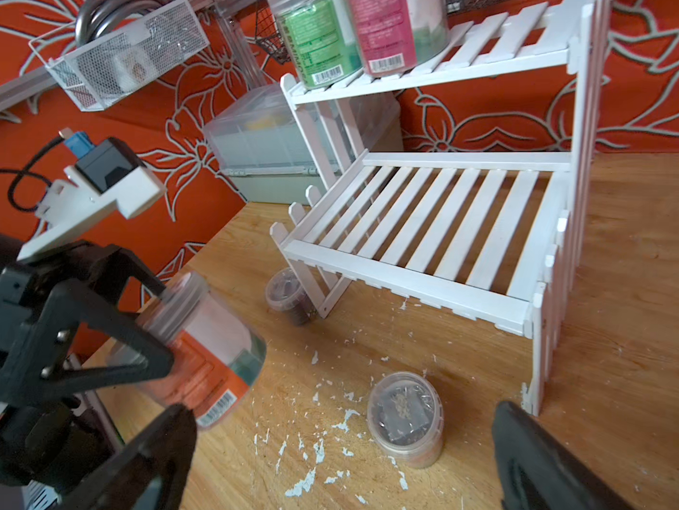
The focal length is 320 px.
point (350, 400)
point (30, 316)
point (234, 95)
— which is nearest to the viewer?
point (30, 316)

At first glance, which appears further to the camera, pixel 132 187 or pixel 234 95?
pixel 234 95

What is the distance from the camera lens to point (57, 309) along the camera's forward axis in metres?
0.191

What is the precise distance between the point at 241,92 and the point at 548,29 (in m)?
0.834

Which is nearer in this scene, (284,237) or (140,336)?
(140,336)

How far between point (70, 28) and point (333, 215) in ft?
2.025

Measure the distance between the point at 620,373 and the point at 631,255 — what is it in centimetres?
14.8

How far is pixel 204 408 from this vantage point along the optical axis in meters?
0.237

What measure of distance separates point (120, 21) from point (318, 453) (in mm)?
702

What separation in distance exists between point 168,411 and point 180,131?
83.7 centimetres

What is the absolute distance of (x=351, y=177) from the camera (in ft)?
1.585

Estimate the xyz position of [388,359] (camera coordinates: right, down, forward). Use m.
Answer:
(0.062, 0.121, 0.416)

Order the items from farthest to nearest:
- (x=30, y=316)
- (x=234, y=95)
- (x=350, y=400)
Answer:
(x=234, y=95) → (x=350, y=400) → (x=30, y=316)

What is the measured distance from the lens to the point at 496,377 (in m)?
0.354

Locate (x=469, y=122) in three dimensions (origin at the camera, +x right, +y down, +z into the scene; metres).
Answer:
(0.263, -0.252, 0.640)

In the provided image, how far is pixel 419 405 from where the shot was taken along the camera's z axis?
0.306m

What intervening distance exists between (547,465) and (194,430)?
0.310 ft

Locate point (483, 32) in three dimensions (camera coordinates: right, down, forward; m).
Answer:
(0.125, -0.181, 0.270)

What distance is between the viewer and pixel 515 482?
0.288ft

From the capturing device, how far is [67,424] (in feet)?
1.466

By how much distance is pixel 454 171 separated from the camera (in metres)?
0.408

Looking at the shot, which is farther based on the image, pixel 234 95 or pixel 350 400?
pixel 234 95

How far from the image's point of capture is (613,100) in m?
0.485
